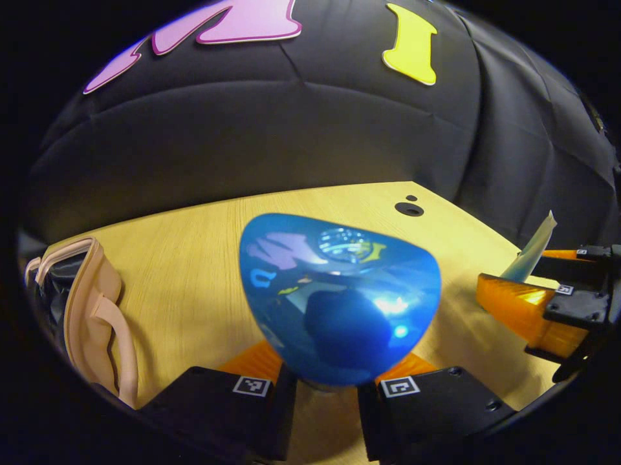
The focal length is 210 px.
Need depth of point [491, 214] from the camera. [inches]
18.5

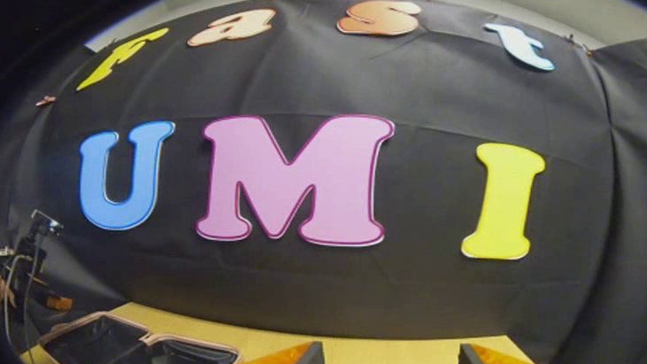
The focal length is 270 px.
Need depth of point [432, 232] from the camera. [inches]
18.1

